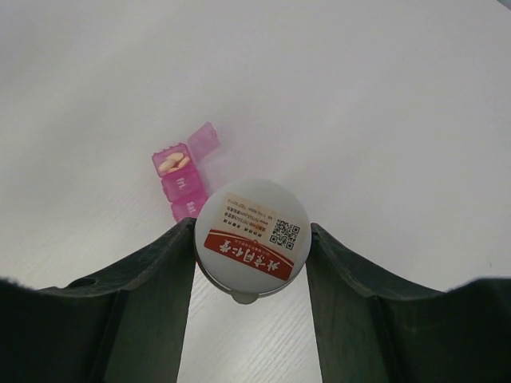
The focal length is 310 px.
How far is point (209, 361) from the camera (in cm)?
31.2
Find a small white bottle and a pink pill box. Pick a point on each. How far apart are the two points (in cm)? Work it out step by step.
Small white bottle: pixel (252, 227), depth ≈ 10.6 cm
Pink pill box: pixel (174, 163), depth ≈ 32.9 cm
Gap across the image ≈ 9.5 cm
Depth gap = 32.9 - 10.6 = 22.3 cm
Distance = √(gap across the image² + depth gap²) = √(9.5² + 22.3²) = 24.2 cm
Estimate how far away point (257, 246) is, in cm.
10.4
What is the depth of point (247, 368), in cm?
31.2
